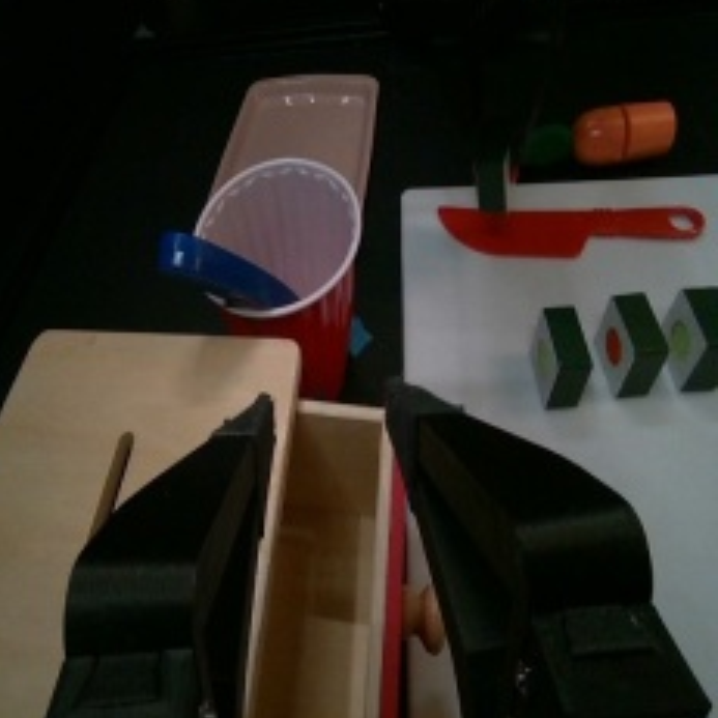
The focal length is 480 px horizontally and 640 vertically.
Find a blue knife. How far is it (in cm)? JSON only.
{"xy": [197, 256], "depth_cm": 19.4}
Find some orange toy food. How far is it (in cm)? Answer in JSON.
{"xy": [629, 132], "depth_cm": 37.9}
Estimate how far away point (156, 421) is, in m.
0.209
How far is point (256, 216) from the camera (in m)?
0.304
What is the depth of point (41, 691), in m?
0.161
